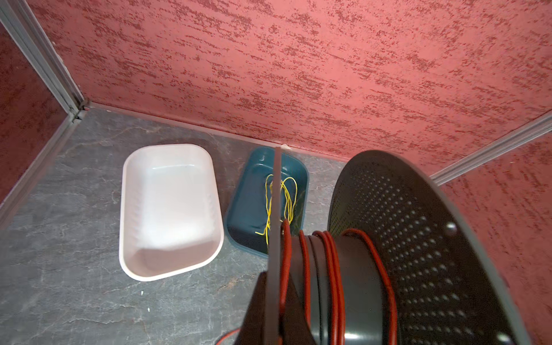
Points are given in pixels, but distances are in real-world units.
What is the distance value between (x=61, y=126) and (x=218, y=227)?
45.7 cm

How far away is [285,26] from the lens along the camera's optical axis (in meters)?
0.353

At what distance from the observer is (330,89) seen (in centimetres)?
45.8

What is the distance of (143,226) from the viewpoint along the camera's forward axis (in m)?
0.388

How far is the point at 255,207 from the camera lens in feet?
1.567

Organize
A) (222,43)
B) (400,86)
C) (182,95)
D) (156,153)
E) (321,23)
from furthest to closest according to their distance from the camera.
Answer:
1. (182,95)
2. (400,86)
3. (156,153)
4. (222,43)
5. (321,23)

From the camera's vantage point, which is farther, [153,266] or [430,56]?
[430,56]

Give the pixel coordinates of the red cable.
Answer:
(331, 269)

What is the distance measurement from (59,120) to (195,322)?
0.540m

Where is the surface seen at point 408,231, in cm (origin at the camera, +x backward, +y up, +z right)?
(-9.4, -2.7, 6.5)

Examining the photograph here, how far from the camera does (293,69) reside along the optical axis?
1.382ft

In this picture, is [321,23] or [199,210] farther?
[199,210]

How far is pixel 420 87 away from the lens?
1.471 feet

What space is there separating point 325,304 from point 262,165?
1.474 feet

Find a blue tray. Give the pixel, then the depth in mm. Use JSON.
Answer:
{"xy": [248, 203], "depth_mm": 478}

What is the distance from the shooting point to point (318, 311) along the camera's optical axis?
9.9 cm

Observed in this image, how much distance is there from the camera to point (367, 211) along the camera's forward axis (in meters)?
0.128

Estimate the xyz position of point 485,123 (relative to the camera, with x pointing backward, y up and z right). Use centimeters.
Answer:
(-54.6, 12.5, 59.7)

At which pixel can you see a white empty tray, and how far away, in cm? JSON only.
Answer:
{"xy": [170, 209], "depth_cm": 42.1}
